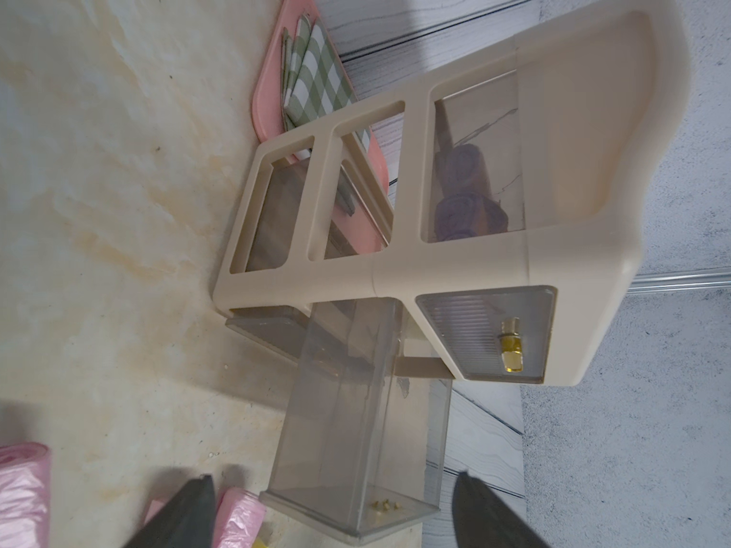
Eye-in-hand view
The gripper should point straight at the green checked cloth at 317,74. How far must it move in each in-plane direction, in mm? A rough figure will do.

Slide 7 millimeters left and 143 millimeters up.

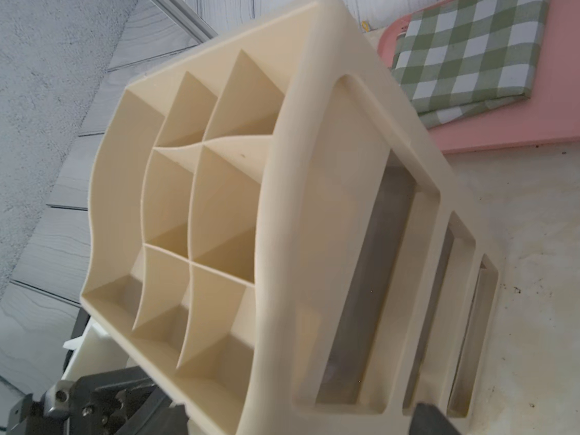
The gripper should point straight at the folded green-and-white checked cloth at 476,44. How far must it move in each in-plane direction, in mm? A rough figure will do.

Slide 195 millimeters right and 74 millimeters up.

